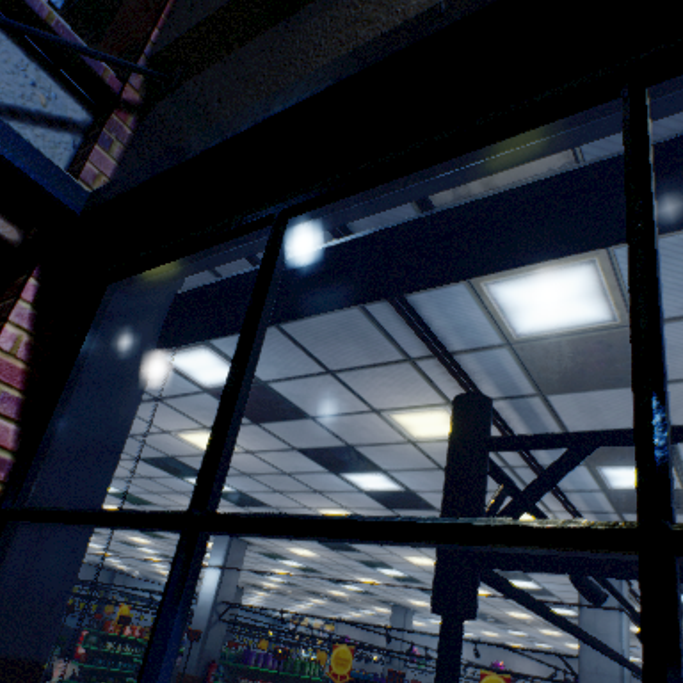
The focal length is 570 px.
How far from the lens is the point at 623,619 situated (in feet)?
30.1

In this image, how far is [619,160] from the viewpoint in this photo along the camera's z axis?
5.59 ft

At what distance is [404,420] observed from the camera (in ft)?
20.6

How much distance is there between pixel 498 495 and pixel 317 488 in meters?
7.16

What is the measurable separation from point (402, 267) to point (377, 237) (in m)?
0.22

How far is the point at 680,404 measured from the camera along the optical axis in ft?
16.2

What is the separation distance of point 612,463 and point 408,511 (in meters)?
4.00

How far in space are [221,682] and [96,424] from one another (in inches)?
667

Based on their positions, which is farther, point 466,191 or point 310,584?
point 310,584

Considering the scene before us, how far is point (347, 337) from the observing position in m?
4.98

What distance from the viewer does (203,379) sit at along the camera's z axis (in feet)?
20.6

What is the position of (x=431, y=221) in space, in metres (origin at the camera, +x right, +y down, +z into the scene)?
(0.31, -0.40, 2.02)

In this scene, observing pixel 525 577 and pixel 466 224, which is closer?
pixel 466 224

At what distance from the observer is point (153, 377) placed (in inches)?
256

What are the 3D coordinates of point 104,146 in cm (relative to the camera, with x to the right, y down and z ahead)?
(-114, -91, 281)

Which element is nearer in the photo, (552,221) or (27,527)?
(552,221)

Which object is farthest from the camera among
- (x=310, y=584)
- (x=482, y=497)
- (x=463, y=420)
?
(x=310, y=584)

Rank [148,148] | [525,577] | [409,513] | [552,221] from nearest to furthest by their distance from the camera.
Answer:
1. [552,221]
2. [148,148]
3. [409,513]
4. [525,577]

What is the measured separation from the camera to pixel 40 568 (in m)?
2.17

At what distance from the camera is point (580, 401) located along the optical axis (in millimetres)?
5201

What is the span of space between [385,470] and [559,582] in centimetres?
699

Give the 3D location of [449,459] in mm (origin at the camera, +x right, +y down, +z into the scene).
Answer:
(409, 462, 2147)

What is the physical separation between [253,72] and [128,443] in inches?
303
